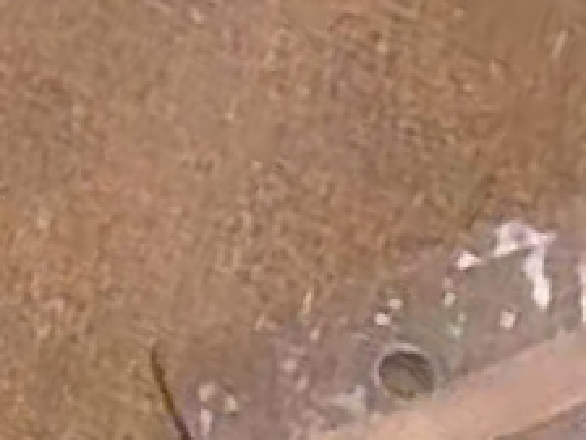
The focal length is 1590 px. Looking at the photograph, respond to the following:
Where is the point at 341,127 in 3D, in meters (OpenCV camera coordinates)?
(0.050, -0.099, 1.712)

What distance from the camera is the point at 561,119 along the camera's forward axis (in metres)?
1.75

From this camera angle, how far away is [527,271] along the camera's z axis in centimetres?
75.5

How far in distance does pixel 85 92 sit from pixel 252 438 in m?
1.06

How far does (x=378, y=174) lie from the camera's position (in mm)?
1683

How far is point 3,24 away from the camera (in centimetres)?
173.0

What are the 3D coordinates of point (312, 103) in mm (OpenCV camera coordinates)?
(20, -126, 1728)

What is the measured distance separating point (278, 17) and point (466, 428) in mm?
1116

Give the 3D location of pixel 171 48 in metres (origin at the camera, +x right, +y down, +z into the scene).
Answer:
(-0.134, -0.189, 1.750)

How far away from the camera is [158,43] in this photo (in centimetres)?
175.0

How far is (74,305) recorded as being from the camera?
62.47 inches

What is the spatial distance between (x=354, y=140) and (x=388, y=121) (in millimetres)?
44

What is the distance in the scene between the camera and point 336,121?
171.5 cm

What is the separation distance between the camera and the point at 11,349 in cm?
155.5

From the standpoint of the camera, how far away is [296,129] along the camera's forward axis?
170.8cm
